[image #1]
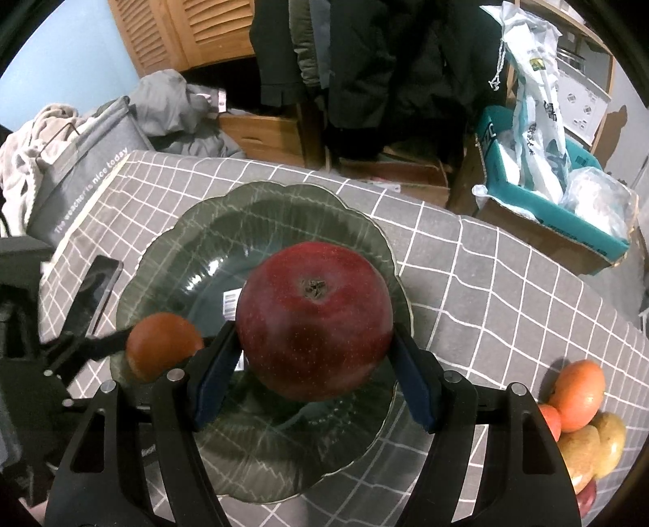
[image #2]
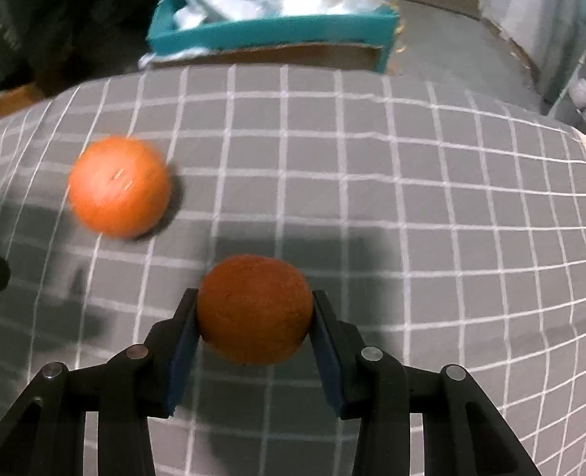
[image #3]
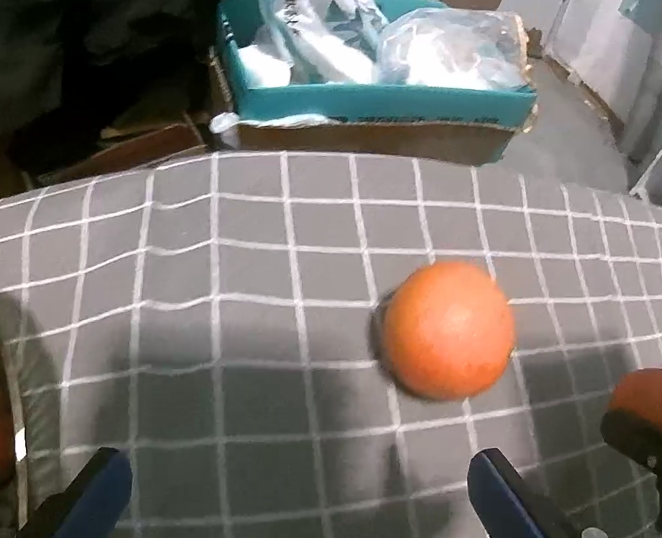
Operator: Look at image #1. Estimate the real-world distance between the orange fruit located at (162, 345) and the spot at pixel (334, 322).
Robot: 13.7 centimetres
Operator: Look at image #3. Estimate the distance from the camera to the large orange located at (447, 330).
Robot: 15.4 centimetres
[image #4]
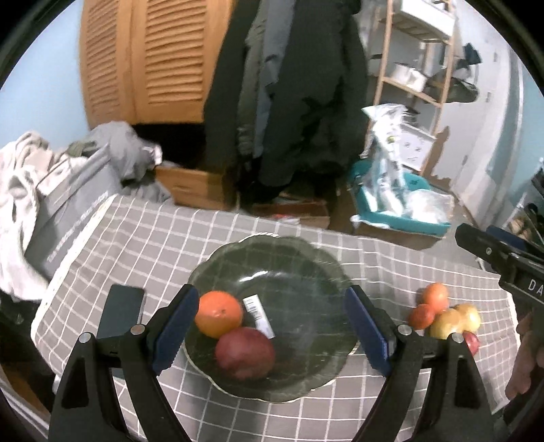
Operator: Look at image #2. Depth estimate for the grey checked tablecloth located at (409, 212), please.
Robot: 18.6 centimetres
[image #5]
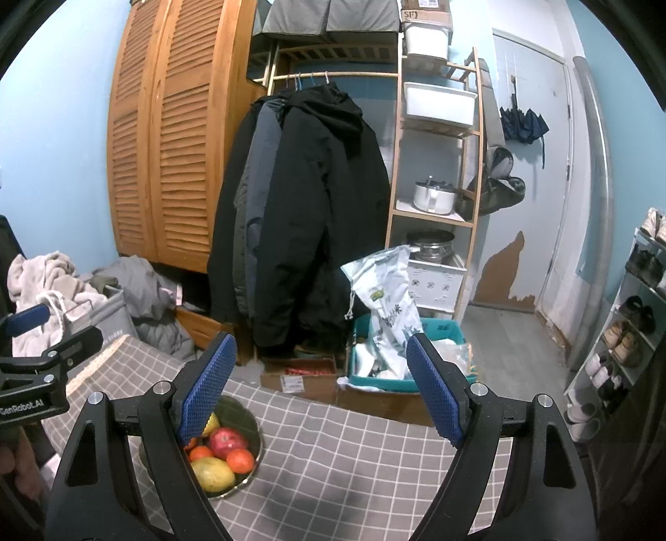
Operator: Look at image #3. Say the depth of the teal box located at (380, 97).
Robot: 38.0 centimetres
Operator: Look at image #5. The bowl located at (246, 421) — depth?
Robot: 41.8 centimetres
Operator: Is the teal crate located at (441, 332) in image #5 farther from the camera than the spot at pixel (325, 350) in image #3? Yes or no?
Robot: yes
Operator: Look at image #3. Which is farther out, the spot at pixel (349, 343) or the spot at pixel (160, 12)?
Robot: the spot at pixel (160, 12)
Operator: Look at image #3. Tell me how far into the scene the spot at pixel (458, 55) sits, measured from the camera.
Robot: 42.8 centimetres
